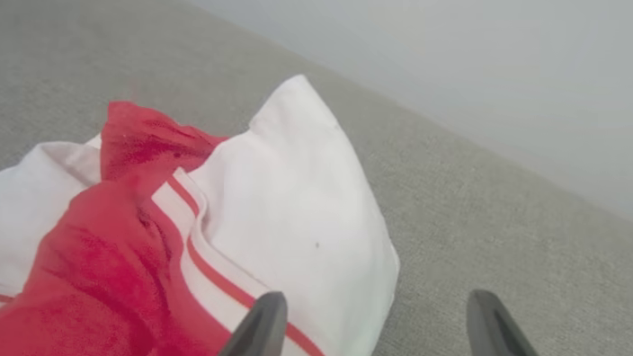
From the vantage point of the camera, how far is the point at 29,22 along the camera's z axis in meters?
0.329

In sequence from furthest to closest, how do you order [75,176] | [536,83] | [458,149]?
[536,83] → [458,149] → [75,176]

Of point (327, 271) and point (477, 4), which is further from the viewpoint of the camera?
point (477, 4)

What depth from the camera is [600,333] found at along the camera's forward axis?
0.220 m

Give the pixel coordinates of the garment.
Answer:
(62, 337)

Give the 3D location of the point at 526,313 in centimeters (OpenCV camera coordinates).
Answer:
(11.3, 7.2, 22.1)

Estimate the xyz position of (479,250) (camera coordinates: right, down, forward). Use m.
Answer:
(0.094, 0.042, 0.246)

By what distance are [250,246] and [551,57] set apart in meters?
0.370

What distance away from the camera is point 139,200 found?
180 mm

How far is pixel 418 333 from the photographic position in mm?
207

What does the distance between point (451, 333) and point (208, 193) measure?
13.4 centimetres

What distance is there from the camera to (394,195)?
0.264m

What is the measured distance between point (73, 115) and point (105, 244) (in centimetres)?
14.2

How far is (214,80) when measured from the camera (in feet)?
1.031

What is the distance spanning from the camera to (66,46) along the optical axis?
31.6cm

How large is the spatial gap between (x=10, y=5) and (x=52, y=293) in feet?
0.932

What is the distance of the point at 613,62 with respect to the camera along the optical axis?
0.378 m

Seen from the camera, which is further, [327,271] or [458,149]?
[458,149]
